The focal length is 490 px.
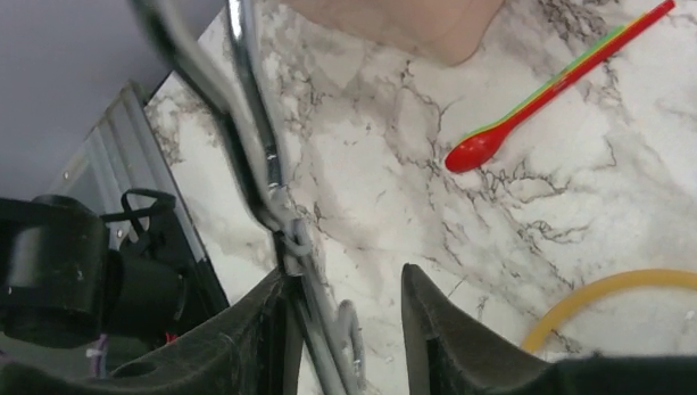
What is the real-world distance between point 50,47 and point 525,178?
49.3 cm

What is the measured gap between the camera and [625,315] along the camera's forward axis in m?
0.22

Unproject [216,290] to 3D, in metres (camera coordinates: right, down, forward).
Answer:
(-0.103, 0.073, 0.388)

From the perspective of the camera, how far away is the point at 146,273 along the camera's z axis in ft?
1.22

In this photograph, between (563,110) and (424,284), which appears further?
(563,110)

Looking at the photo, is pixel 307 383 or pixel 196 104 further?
pixel 196 104

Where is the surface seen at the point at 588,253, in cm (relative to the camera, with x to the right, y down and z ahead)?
(12.0, 2.8, 24.0)

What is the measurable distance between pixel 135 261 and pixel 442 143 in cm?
24.0

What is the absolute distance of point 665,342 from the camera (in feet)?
0.69

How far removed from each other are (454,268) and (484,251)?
2.0 centimetres

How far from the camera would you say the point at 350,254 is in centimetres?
32.5

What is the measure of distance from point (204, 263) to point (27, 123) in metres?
0.31

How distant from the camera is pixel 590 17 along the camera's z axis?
10.96 inches

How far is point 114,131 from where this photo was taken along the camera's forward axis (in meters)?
0.57

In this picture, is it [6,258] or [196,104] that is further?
[196,104]

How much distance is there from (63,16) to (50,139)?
149mm

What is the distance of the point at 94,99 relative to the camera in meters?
0.57

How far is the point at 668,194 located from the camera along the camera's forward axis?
228 millimetres

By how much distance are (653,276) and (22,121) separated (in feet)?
2.00

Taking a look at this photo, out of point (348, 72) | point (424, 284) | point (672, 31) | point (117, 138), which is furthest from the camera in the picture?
point (117, 138)

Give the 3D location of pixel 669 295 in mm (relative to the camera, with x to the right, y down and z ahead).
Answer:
(145, 44, 214)

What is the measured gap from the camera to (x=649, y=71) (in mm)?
250

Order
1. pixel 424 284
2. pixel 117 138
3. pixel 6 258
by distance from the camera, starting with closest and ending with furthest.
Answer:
1. pixel 424 284
2. pixel 6 258
3. pixel 117 138
